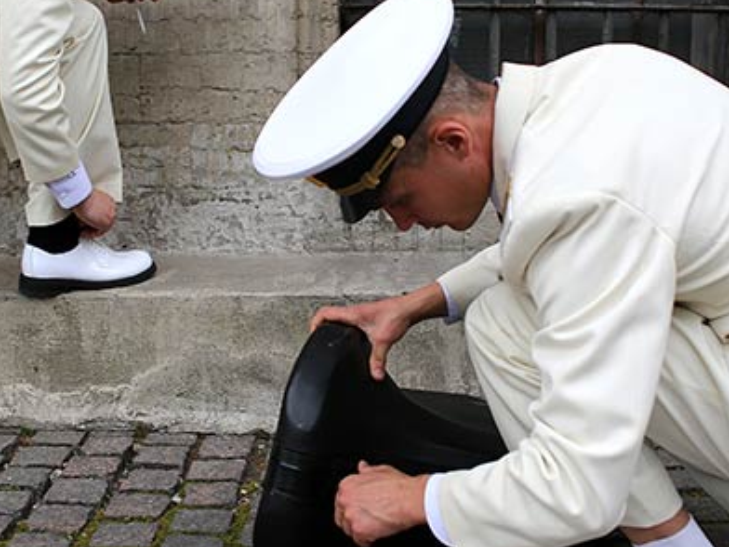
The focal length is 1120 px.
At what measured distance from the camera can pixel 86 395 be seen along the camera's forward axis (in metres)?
3.58

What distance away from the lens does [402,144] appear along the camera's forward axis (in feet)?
6.08

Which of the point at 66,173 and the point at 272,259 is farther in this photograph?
the point at 272,259

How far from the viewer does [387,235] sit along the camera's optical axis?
4.30 metres

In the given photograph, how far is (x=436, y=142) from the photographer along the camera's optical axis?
74.5 inches

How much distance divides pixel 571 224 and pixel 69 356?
2258 millimetres

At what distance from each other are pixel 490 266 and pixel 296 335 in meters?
1.15

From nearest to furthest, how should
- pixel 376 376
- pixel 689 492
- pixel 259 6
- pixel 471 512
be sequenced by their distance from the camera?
pixel 471 512
pixel 376 376
pixel 689 492
pixel 259 6

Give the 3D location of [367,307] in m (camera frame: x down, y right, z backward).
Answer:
(0.08, 0.01, -2.54)

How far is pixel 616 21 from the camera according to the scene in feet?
14.4

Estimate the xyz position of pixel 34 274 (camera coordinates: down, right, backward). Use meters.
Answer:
(0.00, -1.04, -3.51)

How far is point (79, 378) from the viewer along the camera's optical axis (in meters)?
3.57

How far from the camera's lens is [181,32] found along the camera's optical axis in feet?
13.4

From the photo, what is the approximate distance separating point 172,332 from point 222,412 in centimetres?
30

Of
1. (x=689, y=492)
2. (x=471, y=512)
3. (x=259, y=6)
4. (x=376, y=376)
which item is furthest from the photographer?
(x=259, y=6)

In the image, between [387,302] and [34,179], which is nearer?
[387,302]

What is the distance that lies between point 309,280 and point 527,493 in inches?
78.7

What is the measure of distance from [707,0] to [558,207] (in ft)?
10.1

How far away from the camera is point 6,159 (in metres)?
4.18

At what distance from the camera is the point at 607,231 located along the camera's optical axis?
5.59ft

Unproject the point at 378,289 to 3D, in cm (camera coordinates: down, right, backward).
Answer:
(5, 4, -354)

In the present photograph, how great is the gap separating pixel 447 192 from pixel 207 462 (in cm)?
163

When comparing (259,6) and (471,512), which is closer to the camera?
(471,512)
